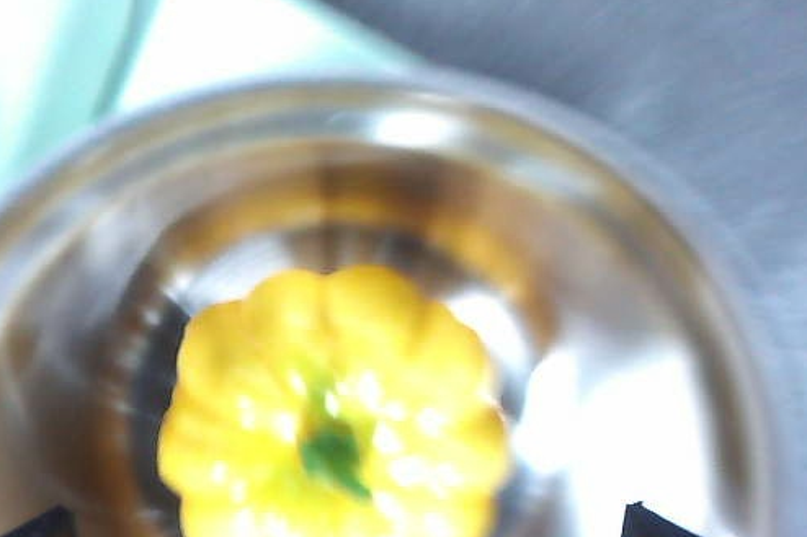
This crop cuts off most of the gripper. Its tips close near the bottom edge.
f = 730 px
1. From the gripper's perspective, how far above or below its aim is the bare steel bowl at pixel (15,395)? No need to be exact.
Approximately 13 mm up.
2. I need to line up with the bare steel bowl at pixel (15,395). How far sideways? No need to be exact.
64 mm to the left, roughly.
